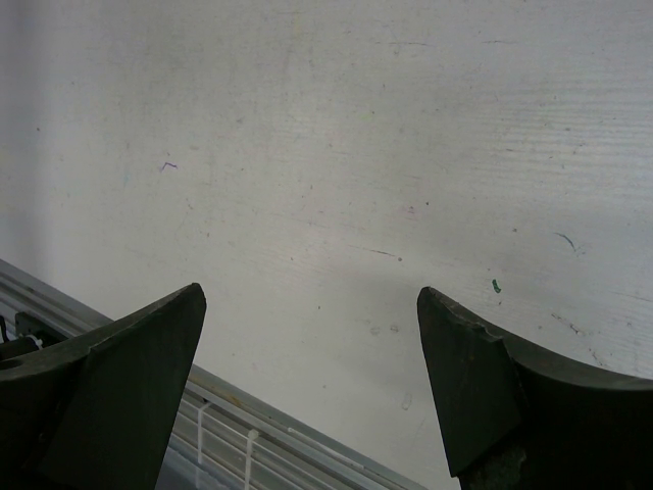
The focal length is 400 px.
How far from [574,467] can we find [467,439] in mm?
40

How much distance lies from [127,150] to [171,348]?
361mm

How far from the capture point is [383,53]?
25.5 centimetres

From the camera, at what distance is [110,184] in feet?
1.438

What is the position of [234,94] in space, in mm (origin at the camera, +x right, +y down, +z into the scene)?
(-76, -128, 326)

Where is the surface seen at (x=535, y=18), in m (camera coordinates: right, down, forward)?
(0.110, -0.123, 0.209)

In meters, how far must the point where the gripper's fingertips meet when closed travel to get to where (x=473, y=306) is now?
0.136

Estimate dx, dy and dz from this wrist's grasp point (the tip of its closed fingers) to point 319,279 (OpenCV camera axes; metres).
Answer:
(0.001, 0.005, 0.153)

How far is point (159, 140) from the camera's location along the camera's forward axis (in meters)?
0.384

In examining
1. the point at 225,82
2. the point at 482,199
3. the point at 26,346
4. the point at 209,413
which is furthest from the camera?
the point at 26,346

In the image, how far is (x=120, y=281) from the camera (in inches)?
17.75

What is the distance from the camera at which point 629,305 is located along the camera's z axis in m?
0.202

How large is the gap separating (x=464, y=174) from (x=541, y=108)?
0.169 ft

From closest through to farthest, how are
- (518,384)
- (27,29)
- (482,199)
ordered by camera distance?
(518,384)
(482,199)
(27,29)

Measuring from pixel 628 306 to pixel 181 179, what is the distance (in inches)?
13.83

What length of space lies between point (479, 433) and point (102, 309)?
49.6 centimetres

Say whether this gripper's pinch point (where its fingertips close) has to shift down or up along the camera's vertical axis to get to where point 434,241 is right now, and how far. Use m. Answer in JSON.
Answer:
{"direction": "up", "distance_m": 0.023}

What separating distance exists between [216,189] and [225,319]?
4.60 inches

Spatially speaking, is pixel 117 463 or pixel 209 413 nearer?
pixel 117 463

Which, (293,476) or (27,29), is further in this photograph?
(27,29)

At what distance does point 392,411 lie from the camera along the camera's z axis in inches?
11.16

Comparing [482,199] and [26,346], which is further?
[26,346]

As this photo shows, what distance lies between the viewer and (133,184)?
0.416m

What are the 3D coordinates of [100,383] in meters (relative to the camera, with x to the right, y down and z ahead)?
(-0.048, 0.028, 0.083)

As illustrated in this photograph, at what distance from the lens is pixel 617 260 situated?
20.2 centimetres

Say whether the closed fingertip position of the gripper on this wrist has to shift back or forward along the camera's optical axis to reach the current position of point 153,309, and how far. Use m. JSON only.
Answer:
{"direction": "back", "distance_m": 0.034}

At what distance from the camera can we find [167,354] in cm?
11.8
